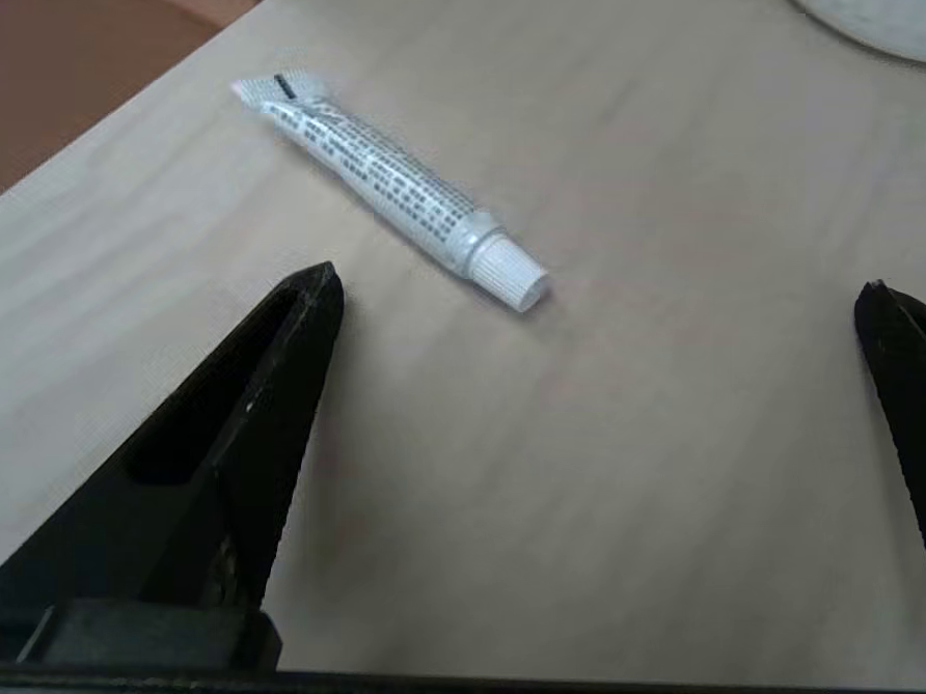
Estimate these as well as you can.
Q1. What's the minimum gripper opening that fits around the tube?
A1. 1.4 cm.

